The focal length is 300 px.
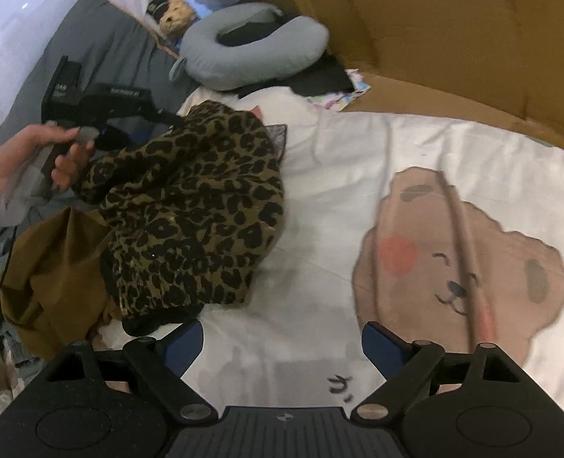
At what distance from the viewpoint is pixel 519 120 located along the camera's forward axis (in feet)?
0.889

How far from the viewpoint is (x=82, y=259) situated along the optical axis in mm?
373

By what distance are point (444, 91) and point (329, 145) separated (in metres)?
0.218

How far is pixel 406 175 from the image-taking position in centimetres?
28.1

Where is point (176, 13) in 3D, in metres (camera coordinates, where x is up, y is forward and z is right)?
(0.459, 0.479, -0.223)

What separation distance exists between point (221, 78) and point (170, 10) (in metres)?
0.246

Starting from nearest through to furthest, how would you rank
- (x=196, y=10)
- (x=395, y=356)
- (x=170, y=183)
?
(x=395, y=356) < (x=170, y=183) < (x=196, y=10)

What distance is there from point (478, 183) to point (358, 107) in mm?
266

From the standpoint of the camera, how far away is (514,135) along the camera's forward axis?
0.804 feet

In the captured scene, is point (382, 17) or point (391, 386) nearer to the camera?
point (391, 386)

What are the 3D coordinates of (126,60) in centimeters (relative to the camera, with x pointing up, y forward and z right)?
(36.7, 50.1, -33.3)

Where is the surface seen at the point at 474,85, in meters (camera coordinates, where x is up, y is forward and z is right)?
(0.204, 0.315, 0.265)

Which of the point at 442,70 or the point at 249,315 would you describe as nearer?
the point at 249,315

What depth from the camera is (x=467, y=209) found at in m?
0.228

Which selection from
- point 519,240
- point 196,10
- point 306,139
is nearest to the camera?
point 519,240

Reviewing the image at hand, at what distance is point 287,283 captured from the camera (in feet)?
0.891

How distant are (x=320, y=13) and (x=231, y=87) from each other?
22.3 centimetres

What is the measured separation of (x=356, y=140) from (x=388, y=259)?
0.572ft

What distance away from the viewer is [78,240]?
387 millimetres

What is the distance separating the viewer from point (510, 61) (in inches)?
9.13

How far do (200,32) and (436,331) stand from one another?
0.600 metres

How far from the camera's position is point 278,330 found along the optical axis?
242 mm

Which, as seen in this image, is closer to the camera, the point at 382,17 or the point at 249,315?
the point at 249,315
